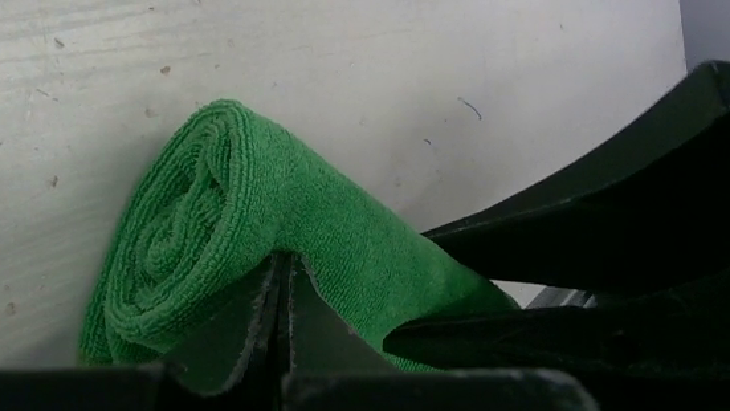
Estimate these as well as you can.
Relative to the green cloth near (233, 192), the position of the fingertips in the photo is lower.
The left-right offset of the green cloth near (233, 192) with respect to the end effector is 12 millimetres to the left.
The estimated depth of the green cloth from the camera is 130 millimetres.
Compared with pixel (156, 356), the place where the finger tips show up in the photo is higher.
